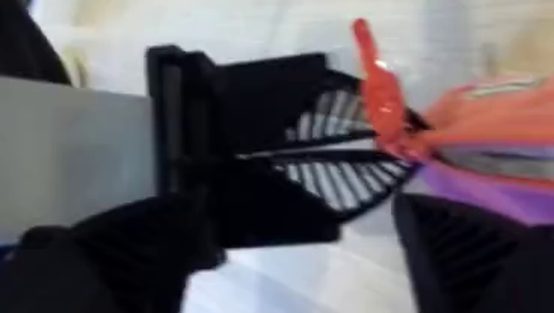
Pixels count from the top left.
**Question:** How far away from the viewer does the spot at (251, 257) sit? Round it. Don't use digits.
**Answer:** Forty-six centimetres

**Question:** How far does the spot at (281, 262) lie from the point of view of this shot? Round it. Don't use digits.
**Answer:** Forty-four centimetres

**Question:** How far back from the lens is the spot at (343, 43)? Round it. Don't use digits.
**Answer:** Forty centimetres

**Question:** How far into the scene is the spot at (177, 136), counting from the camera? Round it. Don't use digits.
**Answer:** Twenty-four centimetres

